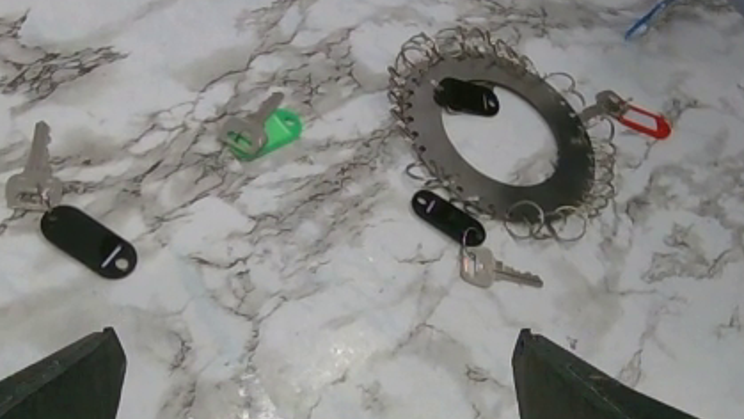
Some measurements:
Suppose a bug flipped the camera feed horizontally. Would the black-capped key seen at [70, 229] then show up to the left or right of the green tag seen at [283, 125]?
Answer: right
Reading the picture as a north-up map, is the green tag seen at [283, 125] further north than the black-capped key seen at [70, 229]?
Answer: yes
Splitting the picture with one vertical line so the green tag seen at [283, 125] and the black-capped key seen at [70, 229] land on different sides, which side gets the black-capped key seen at [70, 229]: left or right?
Answer: left
